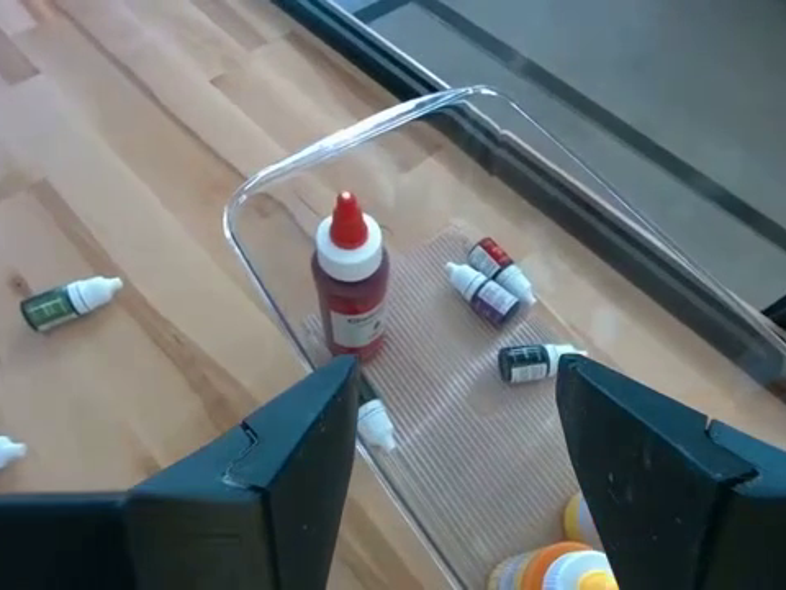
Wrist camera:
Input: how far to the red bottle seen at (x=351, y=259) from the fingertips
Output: 12.0 cm
